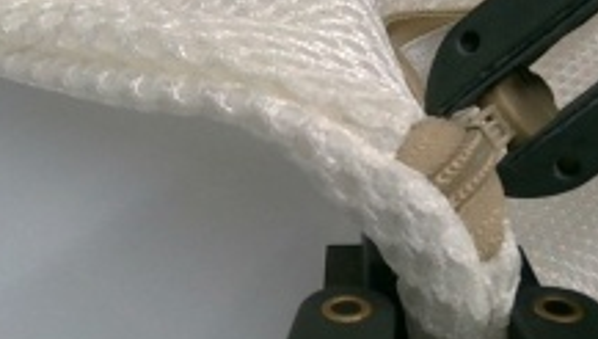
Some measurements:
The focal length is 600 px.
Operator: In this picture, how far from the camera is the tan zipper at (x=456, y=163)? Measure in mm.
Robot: approximately 68 mm
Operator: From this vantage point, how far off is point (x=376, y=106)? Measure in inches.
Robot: approximately 2.9 in
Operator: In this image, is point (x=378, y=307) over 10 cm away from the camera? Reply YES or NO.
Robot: NO
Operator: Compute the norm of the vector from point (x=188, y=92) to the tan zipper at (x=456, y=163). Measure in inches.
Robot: approximately 1.4 in
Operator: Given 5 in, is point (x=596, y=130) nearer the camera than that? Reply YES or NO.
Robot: YES
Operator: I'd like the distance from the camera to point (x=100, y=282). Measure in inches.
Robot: approximately 4.5 in
